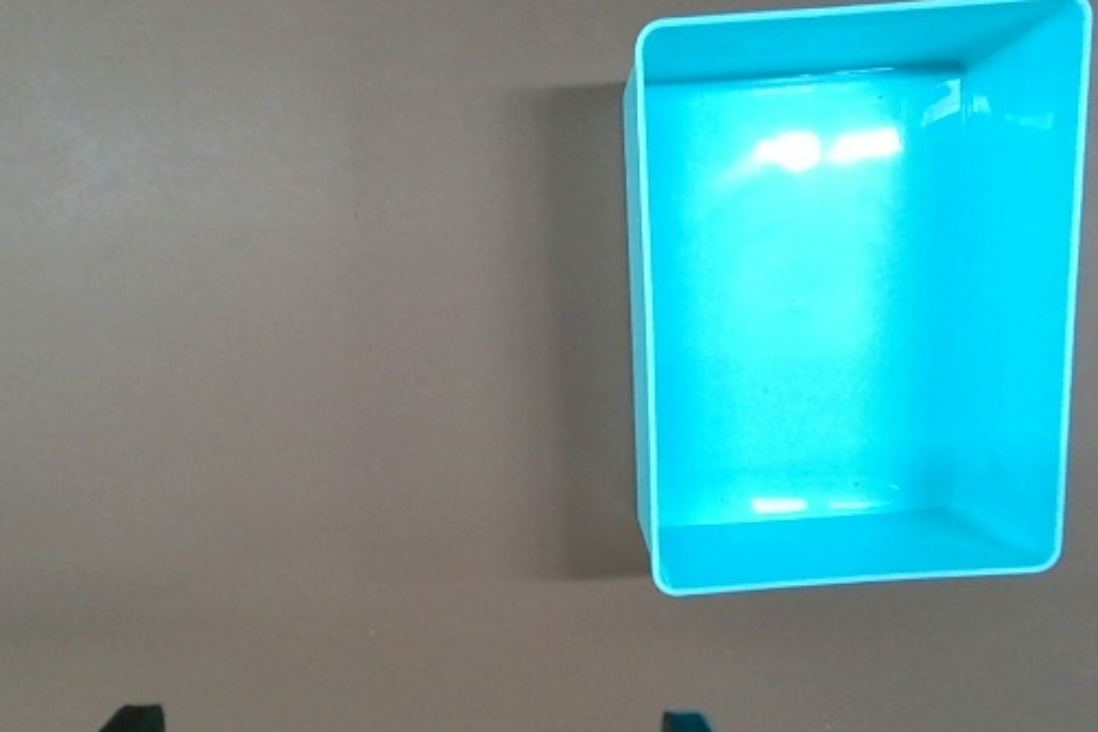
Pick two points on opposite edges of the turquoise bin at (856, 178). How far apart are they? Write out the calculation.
Actual span ≈ 32.8 cm
Opposite edges: (855, 8), (875, 580)
Apparent span = sqrt((875 - 855)^2 + (580 - 8)^2) = 572 px
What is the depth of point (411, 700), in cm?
62.3
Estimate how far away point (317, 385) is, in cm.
58.2
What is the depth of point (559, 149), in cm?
55.4
